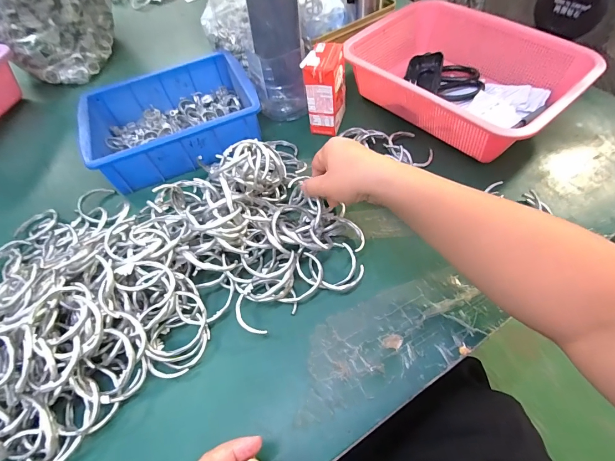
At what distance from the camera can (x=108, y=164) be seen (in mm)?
427

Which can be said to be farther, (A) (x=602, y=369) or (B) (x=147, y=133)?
(B) (x=147, y=133)

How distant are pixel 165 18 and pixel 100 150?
0.523 metres

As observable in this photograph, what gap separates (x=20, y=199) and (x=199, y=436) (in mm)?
450

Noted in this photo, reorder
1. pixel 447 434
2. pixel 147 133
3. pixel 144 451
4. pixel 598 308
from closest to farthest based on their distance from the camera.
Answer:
pixel 598 308
pixel 144 451
pixel 447 434
pixel 147 133

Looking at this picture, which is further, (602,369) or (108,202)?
(108,202)

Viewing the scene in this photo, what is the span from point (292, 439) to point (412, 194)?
0.794 feet

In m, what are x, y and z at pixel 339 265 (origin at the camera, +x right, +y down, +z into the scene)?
(0.038, 0.040, 0.382)

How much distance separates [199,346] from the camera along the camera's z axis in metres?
0.338

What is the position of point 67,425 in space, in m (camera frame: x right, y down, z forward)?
(-0.225, 0.183, 0.307)

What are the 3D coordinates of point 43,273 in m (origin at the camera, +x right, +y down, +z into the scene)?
(-0.280, 0.046, 0.347)

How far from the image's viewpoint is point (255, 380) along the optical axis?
0.322 metres

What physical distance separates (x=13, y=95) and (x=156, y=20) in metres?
0.360

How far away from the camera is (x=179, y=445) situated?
303 mm

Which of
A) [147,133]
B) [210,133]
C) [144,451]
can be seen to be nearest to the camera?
[144,451]

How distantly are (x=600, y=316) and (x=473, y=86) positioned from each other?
402mm

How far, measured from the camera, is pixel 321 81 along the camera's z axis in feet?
1.422

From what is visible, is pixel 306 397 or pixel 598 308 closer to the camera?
pixel 598 308

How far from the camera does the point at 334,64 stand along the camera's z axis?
0.433 m

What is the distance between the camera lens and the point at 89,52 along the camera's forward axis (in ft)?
2.114

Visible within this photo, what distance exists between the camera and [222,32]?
1.756ft

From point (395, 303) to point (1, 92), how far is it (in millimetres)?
753

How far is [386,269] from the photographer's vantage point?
0.375m
